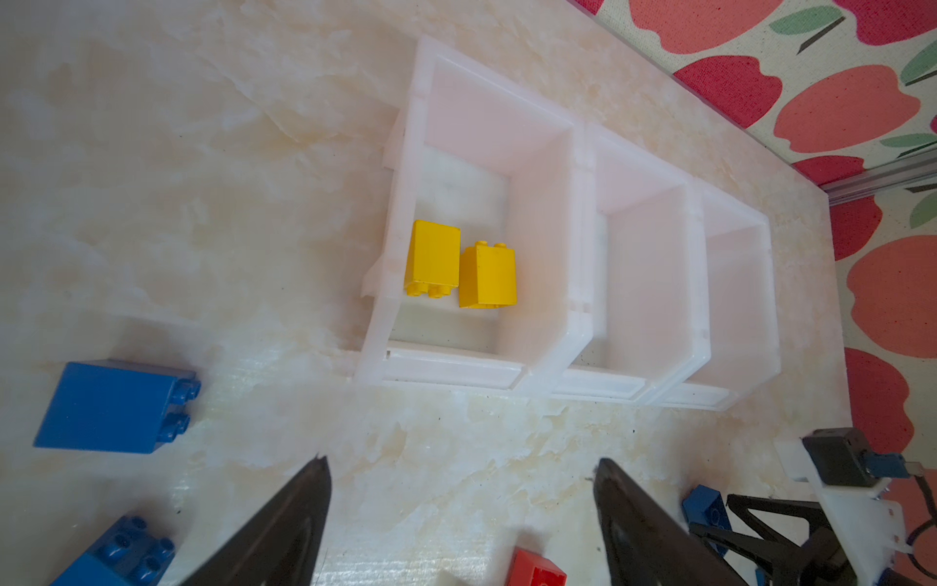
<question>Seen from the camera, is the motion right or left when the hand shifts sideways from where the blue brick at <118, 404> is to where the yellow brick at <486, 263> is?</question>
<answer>right</answer>
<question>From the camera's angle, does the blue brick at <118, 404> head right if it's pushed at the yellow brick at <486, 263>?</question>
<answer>yes</answer>
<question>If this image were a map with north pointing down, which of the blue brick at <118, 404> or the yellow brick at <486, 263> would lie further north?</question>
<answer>the blue brick</answer>
